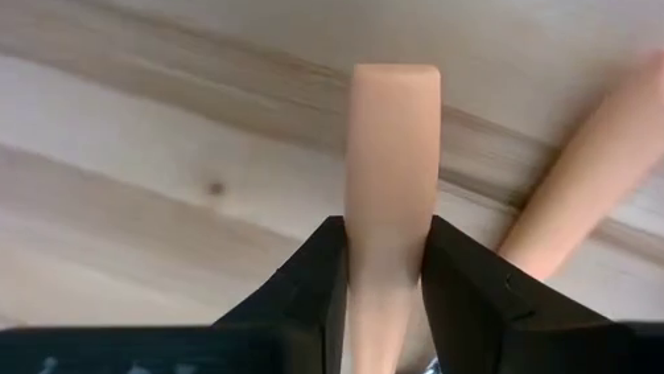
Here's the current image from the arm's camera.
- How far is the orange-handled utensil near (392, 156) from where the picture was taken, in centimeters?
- Around 8.8 cm.
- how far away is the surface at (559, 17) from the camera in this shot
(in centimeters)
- Maybe 10.2 cm.
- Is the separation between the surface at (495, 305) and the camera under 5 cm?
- Nope
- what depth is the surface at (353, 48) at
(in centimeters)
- The camera is 11.3 cm from the surface at (353, 48).
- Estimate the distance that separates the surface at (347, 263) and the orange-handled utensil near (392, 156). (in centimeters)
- Somewhere around 2.6 cm.
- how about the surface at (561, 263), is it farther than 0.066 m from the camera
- Yep
